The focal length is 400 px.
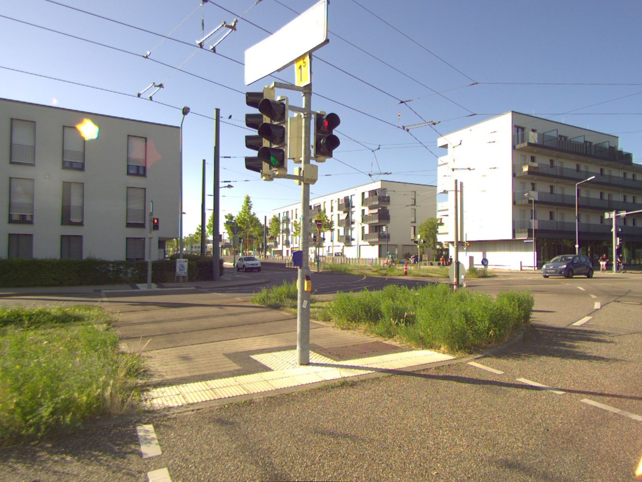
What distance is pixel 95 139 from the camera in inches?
866

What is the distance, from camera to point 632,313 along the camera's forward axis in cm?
906

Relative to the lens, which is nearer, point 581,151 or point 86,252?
point 86,252

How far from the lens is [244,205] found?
54.9 meters

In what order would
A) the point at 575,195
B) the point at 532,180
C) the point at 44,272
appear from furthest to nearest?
the point at 575,195, the point at 532,180, the point at 44,272

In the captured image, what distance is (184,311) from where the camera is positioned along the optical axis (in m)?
9.53

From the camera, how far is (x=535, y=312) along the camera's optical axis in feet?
29.4

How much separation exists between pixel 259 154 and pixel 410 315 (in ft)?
13.4

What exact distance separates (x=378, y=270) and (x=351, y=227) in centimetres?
4356

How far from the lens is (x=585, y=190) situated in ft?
163

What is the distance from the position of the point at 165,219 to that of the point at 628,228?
58938 millimetres

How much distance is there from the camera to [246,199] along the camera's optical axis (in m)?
54.7

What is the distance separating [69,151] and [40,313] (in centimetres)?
1711

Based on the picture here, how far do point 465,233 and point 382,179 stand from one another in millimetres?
21055

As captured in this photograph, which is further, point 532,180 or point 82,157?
point 532,180

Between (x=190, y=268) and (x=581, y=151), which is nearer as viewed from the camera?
(x=190, y=268)

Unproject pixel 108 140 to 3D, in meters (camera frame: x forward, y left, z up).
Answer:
(22.31, 12.17, 5.51)

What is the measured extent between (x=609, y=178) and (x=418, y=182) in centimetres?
2667

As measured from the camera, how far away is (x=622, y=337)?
6.72 metres

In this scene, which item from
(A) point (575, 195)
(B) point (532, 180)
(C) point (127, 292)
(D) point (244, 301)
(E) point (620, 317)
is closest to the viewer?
(E) point (620, 317)

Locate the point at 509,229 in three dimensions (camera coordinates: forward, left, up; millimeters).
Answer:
(42880, -20228, 1119)

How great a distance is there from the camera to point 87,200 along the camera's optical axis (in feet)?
71.2

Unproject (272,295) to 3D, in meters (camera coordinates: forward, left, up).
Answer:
(11.52, 1.42, -1.54)
